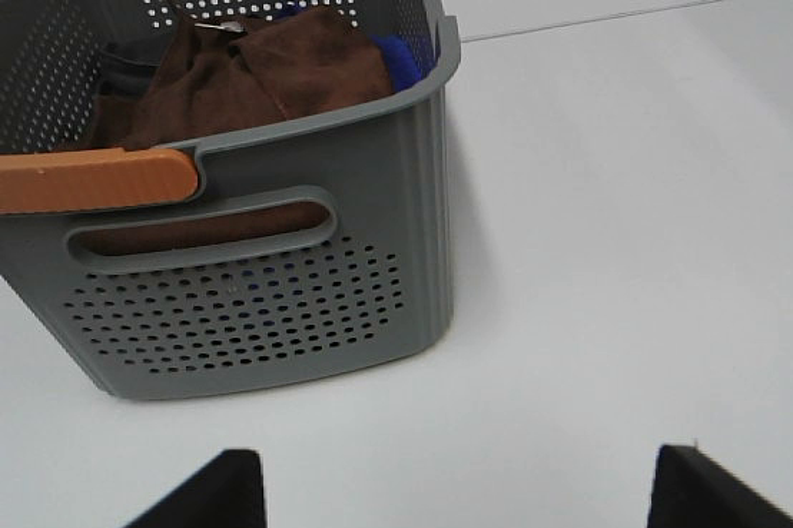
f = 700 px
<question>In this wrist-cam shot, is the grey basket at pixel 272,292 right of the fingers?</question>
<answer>No.</answer>
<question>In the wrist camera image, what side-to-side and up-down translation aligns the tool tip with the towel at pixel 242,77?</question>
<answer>Left 5.2 inches / up 2.0 inches.</answer>
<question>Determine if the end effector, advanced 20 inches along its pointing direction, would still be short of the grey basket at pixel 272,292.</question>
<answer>No.</answer>
